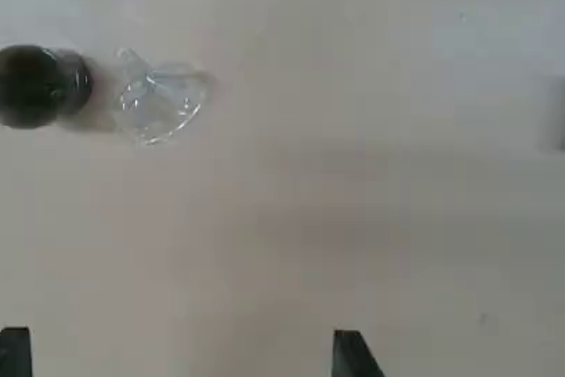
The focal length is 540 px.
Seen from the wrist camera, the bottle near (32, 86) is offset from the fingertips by 166 mm to the left.
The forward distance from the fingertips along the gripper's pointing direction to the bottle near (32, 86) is 352 mm.
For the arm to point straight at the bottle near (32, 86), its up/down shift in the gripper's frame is 81 mm up.
